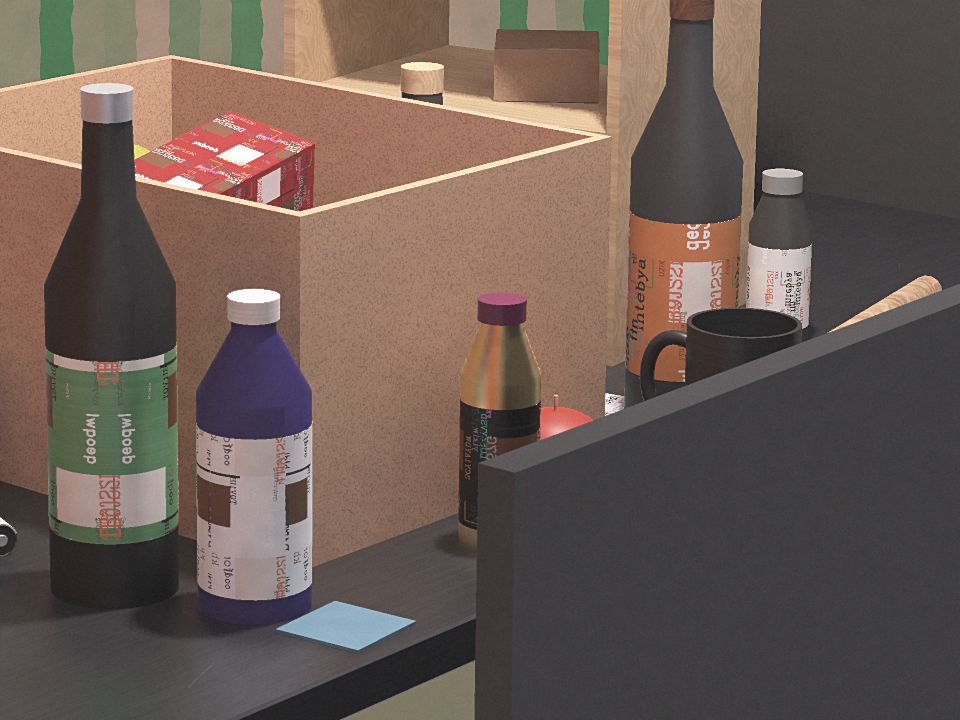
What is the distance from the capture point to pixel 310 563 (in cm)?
198.5

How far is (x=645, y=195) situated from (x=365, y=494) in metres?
0.333

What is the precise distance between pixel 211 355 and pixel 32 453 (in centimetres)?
18.7

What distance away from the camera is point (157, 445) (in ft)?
6.476

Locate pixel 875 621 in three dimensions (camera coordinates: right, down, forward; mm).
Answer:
(199, 131, 1714)

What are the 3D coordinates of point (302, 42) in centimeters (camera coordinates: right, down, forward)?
(-13.4, -24.0, 258.2)

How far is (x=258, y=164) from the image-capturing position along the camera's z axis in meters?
2.188

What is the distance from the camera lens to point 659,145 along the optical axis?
89.89 inches

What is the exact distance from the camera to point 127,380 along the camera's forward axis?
76.85 inches

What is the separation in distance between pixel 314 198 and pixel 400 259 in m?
0.325

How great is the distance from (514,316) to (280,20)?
3283mm

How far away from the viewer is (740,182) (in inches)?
90.62

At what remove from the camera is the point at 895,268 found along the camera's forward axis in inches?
109.45

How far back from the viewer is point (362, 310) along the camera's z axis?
2054 millimetres

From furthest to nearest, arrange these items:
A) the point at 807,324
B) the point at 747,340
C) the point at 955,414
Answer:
the point at 807,324 → the point at 747,340 → the point at 955,414

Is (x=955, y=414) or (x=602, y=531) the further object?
(x=955, y=414)
